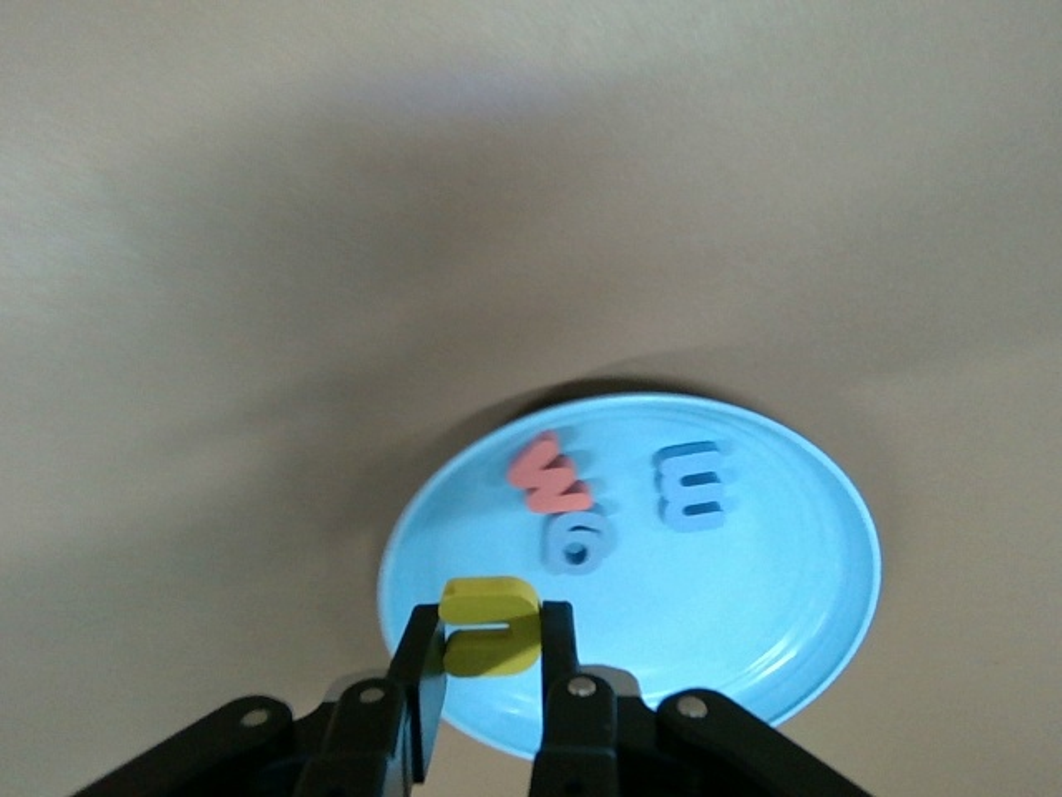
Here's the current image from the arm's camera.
To bring the blue letter at (574,542) to the mid-blue plate at (779,548), is the motion to the right or to the left in the image? Return JSON. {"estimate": "right"}
is the red letter at (550,477) less than 46 millimeters across
Return JSON. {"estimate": true}
Down or up: in the picture, where is the small yellow letter at (518,631) compared with the red letter at (550,477)? Return JSON. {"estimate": "down"}
